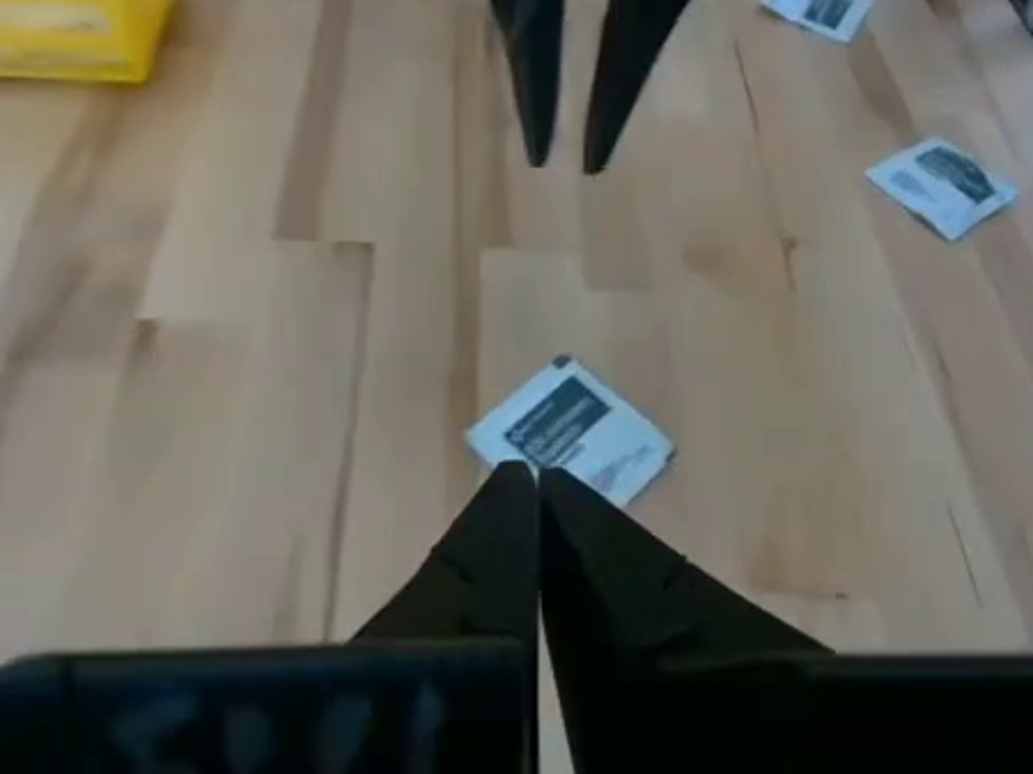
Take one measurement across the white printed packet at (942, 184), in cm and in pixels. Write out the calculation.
Actual size ≈ 5.0 cm
Opposite edges: (900, 152), (986, 217)
Size in pixels = sqrt((986 - 900)^2 + (217 - 152)^2) = 108 px
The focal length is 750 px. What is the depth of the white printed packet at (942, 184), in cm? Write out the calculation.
Distance = focal length * actual size / size in pixels = 750 * 5.0 / 108 = 34.7 cm
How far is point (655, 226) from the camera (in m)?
0.325
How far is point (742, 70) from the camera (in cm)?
39.0
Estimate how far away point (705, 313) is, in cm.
30.0
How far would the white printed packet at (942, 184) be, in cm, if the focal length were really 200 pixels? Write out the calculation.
Distance = focal length * actual size / size in pixels = 200 * 5.0 / 108 = 9.3 cm
